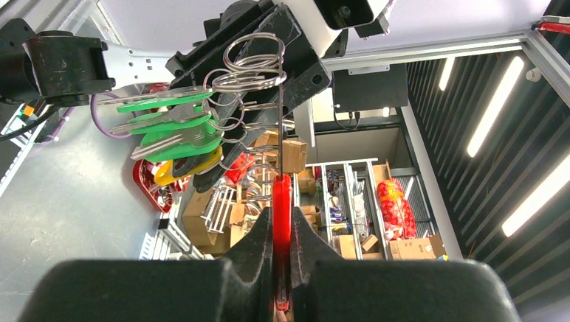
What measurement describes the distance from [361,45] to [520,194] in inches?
122.89

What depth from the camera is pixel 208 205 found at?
2.929m

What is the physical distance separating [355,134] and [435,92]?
4.294ft

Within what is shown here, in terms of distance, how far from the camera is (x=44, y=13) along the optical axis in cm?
51.8

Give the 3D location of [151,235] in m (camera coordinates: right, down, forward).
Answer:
(-0.321, 0.180, 0.761)

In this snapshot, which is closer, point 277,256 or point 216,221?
point 277,256

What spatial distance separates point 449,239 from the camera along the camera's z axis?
3.969 m

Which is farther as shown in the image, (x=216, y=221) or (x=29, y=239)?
(x=216, y=221)

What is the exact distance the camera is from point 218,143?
0.187m

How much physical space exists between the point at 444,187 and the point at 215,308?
15.705 feet

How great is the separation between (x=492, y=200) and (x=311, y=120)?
3261 millimetres

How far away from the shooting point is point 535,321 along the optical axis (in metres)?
2.937

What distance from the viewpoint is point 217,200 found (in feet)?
10.227

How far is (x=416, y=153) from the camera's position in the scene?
14.878 ft

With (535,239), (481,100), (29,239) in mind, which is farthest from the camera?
(481,100)

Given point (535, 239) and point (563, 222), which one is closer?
point (563, 222)

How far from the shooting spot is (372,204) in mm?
4104

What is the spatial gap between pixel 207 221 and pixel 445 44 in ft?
8.281

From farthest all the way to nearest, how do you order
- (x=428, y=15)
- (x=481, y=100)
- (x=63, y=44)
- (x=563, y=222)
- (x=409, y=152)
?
1. (x=409, y=152)
2. (x=481, y=100)
3. (x=563, y=222)
4. (x=428, y=15)
5. (x=63, y=44)

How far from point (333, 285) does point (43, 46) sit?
461mm

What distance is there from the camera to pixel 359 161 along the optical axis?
4565 mm

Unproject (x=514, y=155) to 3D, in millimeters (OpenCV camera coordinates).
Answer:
(2245, -57, 3052)

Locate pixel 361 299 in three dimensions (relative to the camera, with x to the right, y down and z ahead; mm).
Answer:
(8, 14, 32)
